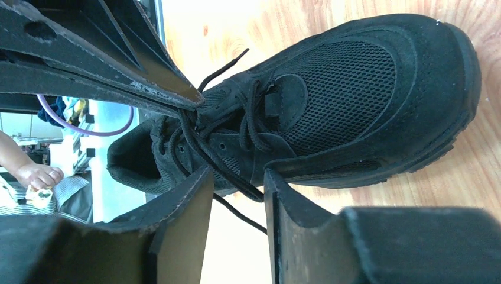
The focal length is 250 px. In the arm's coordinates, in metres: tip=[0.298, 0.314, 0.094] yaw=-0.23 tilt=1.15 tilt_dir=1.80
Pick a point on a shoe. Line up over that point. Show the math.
Shoe: at (352, 109)
Spot straight below the gripper: (237, 171)
Offset right in the image ≈ 0.064 m
Offset up in the image ≈ 0.029 m
Image right, in the arm's axes = (cos(yaw), sin(yaw)) = (cos(-0.23), sin(-0.23)) = (0.974, -0.228)
Image up, in the arm's axes = (-sin(yaw), cos(yaw)) = (0.228, 0.974)
Move = offset right × image right + offset up × image up = 0.064 × (0.974, -0.228) + 0.029 × (0.228, 0.974) = (0.069, 0.014) m
New position = tip + move = (0.298, 0.314) + (0.069, 0.014) = (0.367, 0.328) m
Distance to move = √(0.069² + 0.014²) = 0.070 m
Lined up already (within 0.02 m)? 0.070 ≥ 0.02, so no
